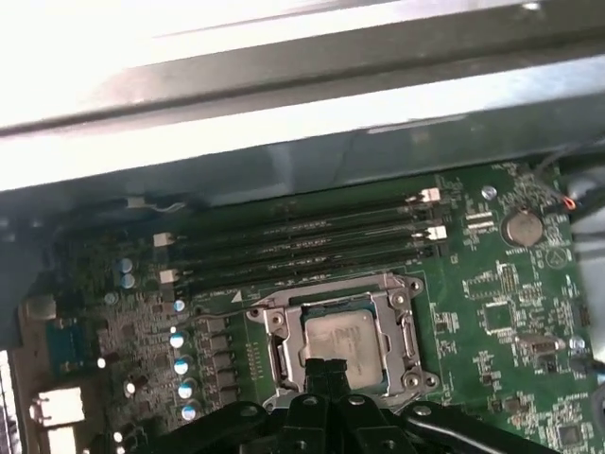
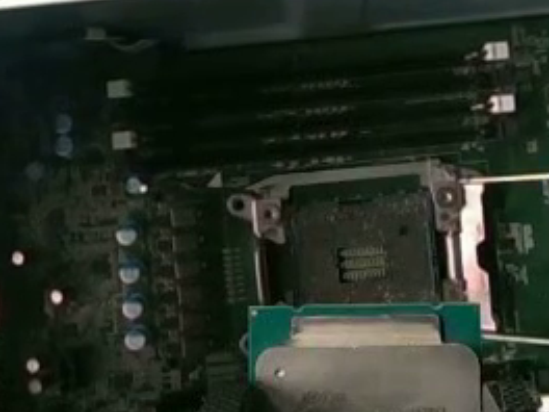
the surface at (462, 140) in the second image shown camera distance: 327 mm
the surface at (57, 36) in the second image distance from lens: 299 mm
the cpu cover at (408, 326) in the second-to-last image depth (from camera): 210 mm
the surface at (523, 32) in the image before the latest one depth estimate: 69 mm
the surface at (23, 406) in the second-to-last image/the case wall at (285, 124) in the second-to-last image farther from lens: the surface at (23, 406) in the second-to-last image
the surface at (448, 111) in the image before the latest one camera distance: 70 mm
